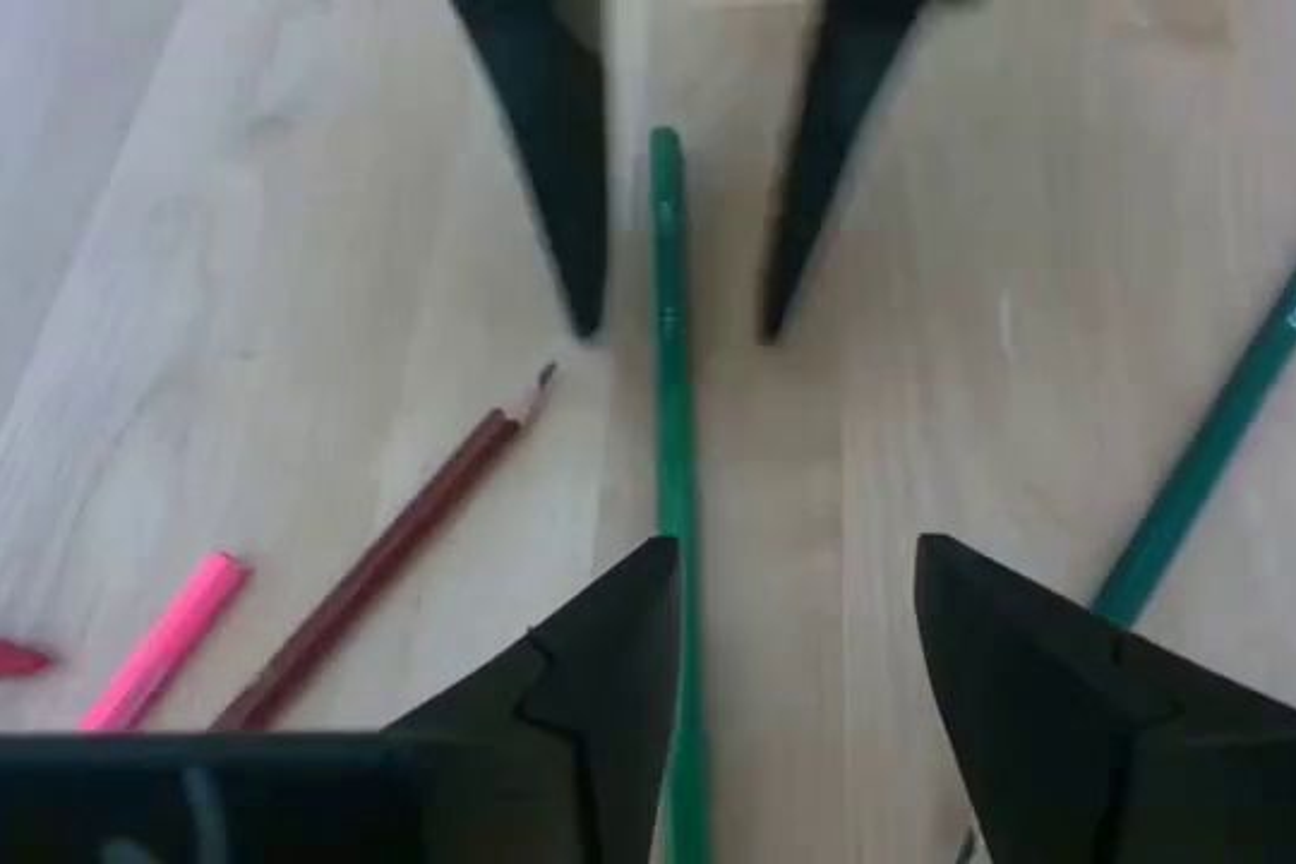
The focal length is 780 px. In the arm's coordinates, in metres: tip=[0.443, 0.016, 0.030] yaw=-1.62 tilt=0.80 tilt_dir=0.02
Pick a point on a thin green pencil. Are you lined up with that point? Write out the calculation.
Thin green pencil: pixel (1148, 553)
Spot straight below the gripper: (802, 625)
Offset right in the picture ≈ 0.062 m
Offset up in the picture ≈ 0.011 m
Picture right, in the arm's axes = (cos(yaw), sin(yaw)) = (cos(-1.62), sin(-1.62)) = (-0.049, -0.999)
Picture up, in the arm's axes = (-sin(yaw), cos(yaw)) = (0.999, -0.049)
Move = offset right · picture right + offset up · picture up = 0.062 · (-0.049, -0.999) + 0.011 · (0.999, -0.049) = (0.008, -0.062) m
Target = tip + move = (0.443, 0.016) + (0.008, -0.062) = (0.451, -0.046) m
Distance to move = √(0.008² + (-0.062)²) = 0.063 m
Lined up (within 0.02 m)? 0.063 ≥ 0.02, so no
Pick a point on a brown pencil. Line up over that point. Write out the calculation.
Brown pencil: pixel (279, 682)
Spot straight below the gripper: (802, 625)
Offset right in the picture ≈ -0.097 m
Offset up in the picture ≈ -0.009 m
Picture right, in the arm's axes = (cos(yaw), sin(yaw)) = (cos(-1.62), sin(-1.62)) = (-0.049, -0.999)
Picture up, in the arm's axes = (-sin(yaw), cos(yaw)) = (0.999, -0.049)
Move = offset right · picture right + offset up · picture up = -0.097 · (-0.049, -0.999) + (-0.009) · (0.999, -0.049) = (-0.004, 0.097) m
Target = tip + move = (0.443, 0.016) + (-0.004, 0.097) = (0.439, 0.113) m
Distance to move = √((-0.004)² + 0.097²) = 0.097 m
Already lined up (within 0.02 m)? 0.097 ≥ 0.02, so no
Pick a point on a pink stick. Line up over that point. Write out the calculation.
Pink stick: pixel (183, 625)
Spot straight below the gripper: (802, 625)
Offset right in the picture ≈ -0.117 m
Offset up in the picture ≈ 0.002 m
Picture right, in the arm's axes = (cos(yaw), sin(yaw)) = (cos(-1.62), sin(-1.62)) = (-0.049, -0.999)
Picture up, in the arm's axes = (-sin(yaw), cos(yaw)) = (0.999, -0.049)
Move = offset right · picture right + offset up · picture up = -0.117 · (-0.049, -0.999) + 0.002 · (0.999, -0.049) = (0.008, 0.117) m
Target = tip + move = (0.443, 0.016) + (0.008, 0.117) = (0.451, 0.133) m
Distance to move = √(0.008² + 0.117²) = 0.117 m
Already lined up (within 0.02 m)? 0.117 ≥ 0.02, so no
